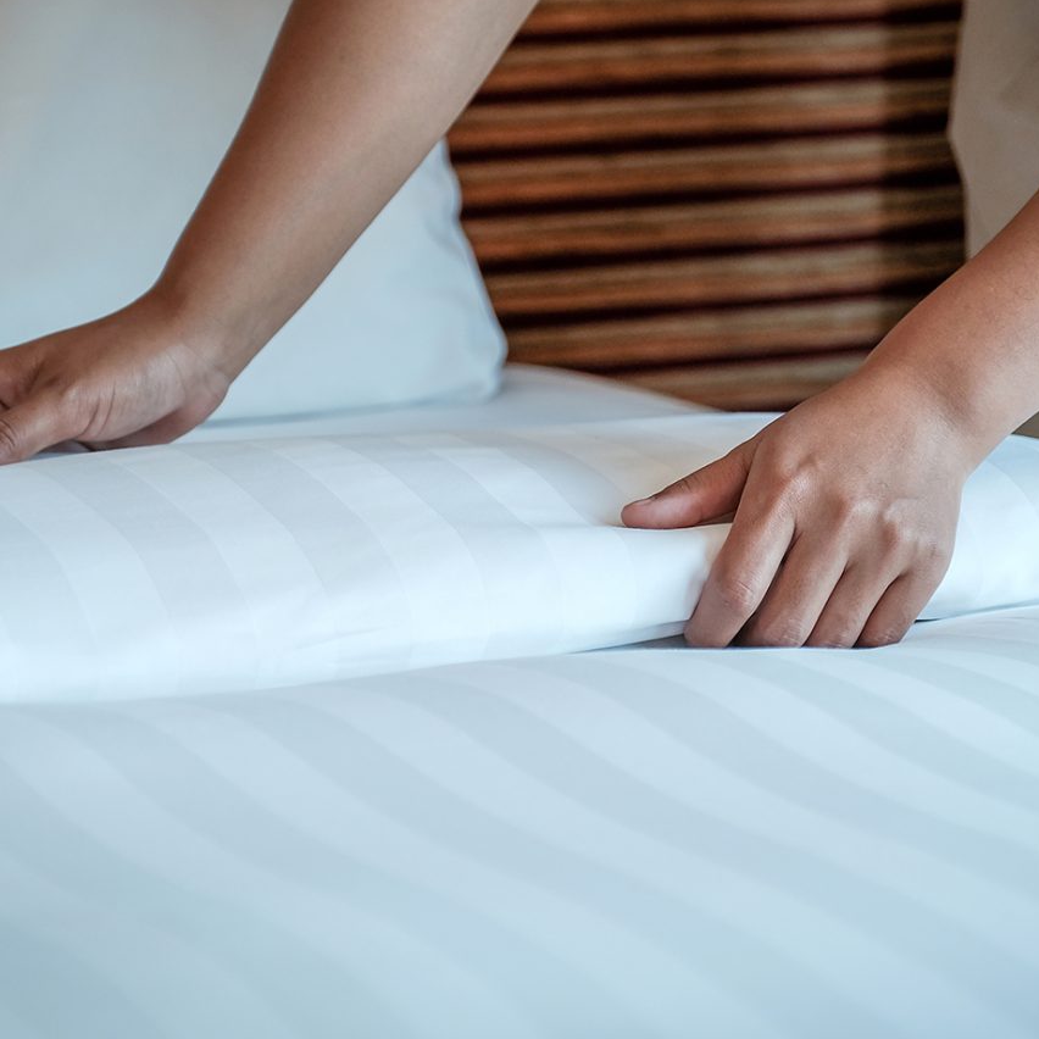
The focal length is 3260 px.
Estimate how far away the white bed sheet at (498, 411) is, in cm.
166.1
